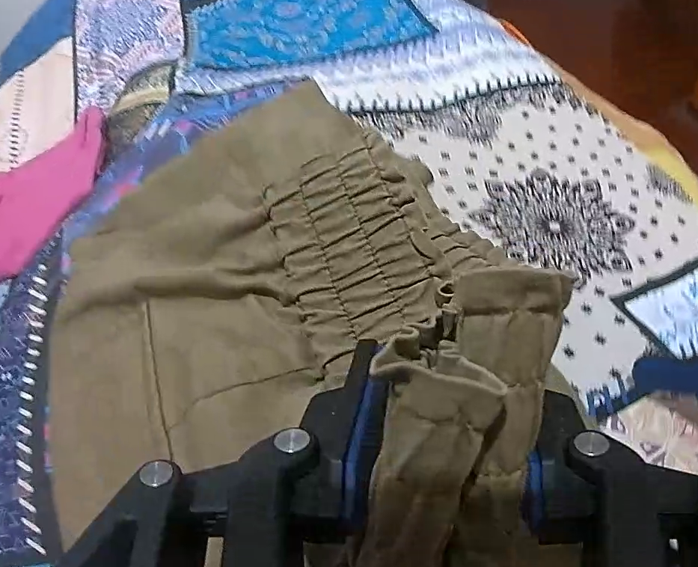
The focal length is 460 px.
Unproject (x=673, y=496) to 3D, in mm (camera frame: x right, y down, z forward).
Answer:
(52, 38, 57)

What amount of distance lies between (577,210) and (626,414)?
0.496 ft

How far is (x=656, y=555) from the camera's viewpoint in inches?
1.73

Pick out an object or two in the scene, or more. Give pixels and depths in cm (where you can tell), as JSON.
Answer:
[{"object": "patterned bedspread", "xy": [518, 178], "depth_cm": 29.0}, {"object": "wooden floor", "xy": [593, 6], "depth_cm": 149.1}, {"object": "pink folded garment", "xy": [25, 215]}]

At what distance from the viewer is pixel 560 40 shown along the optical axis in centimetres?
134.3

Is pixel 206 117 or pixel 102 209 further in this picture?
pixel 206 117

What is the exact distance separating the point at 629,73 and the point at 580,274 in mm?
1458

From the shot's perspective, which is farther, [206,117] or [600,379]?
[206,117]

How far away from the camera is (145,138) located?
0.301m

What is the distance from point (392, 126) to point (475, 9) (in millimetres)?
240

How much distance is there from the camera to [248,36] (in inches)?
16.96

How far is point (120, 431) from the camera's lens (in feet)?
0.476

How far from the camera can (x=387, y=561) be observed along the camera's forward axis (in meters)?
0.075

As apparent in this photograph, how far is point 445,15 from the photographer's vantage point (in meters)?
0.411

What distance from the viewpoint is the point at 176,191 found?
0.789 feet

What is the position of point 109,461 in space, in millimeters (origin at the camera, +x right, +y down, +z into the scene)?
(-88, 63, 139)

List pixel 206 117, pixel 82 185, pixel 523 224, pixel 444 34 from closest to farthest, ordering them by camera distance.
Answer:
pixel 523 224
pixel 206 117
pixel 82 185
pixel 444 34
